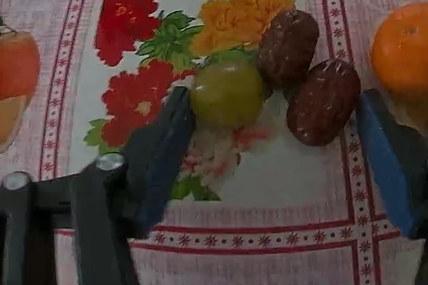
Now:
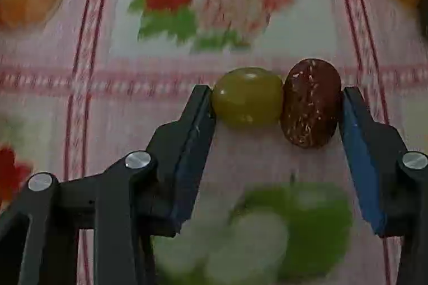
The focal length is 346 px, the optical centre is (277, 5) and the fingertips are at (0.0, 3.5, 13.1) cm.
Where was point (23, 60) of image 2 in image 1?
out of view
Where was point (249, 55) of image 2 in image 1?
[214, 207]
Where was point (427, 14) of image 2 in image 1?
out of view
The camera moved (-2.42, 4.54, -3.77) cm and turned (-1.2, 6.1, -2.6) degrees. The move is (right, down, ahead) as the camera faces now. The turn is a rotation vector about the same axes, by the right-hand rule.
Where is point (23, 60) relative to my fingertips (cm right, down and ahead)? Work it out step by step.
Same point in image 1: out of view, so can't triangulate
Depth by eye ≈ 12.2 cm
Right of the camera ≈ -11.3 cm
Down from the camera ≈ 2.4 cm
From the fingertips = (right, down, depth) − fingertips = (-11.3, 2.4, 12.2) − (0.0, 3.5, 13.1) = (-11.3, -1.1, -0.9) cm
Between the fingers? no
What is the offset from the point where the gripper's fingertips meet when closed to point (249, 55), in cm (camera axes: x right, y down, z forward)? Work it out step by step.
Same point in image 1: (214, 207)
Lens distortion: too large to triangulate
Depth by eye ≈ 14.0 cm
Right of the camera = (x − centre x) × depth ÷ focal length = (249 − 277) × 14.0 ÷ 346 = -1.1 cm
Down from the camera = (y − centre y) × depth ÷ focal length = (55 − 5) × 14.0 ÷ 346 = 2.0 cm
From the fingertips = (right, down, depth) − fingertips = (-1.1, 2.0, 14.0) − (0.0, 3.5, 13.1) = (-1.1, -1.5, 0.9) cm
Between the fingers? maybe
